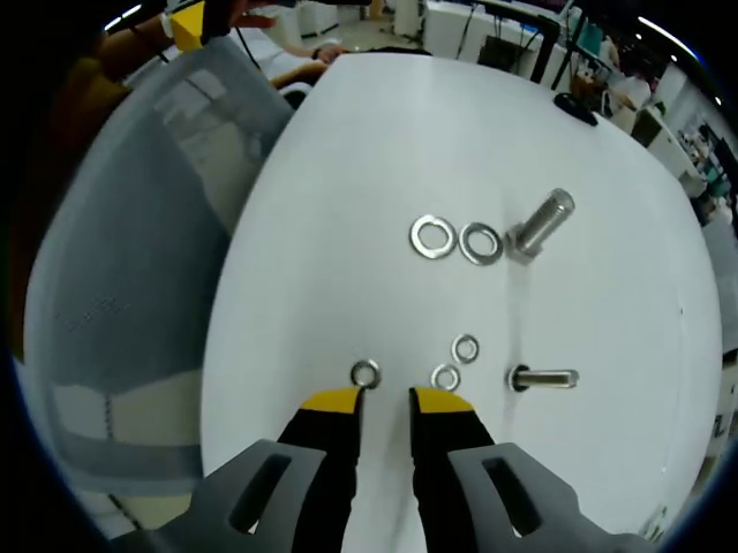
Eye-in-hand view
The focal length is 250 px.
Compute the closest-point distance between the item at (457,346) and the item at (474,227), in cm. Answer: Around 5.2 centimetres
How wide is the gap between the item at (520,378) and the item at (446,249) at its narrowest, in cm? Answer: Around 9.2 centimetres
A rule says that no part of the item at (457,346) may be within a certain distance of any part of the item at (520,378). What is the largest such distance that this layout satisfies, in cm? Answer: Around 2.6 centimetres
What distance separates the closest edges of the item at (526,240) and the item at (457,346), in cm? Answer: Around 6.7 centimetres
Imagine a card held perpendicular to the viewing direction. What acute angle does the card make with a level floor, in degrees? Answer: Around 21°
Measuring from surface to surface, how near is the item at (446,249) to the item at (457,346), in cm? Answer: Around 5.5 centimetres
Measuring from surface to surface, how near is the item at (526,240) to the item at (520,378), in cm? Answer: Around 7.5 centimetres
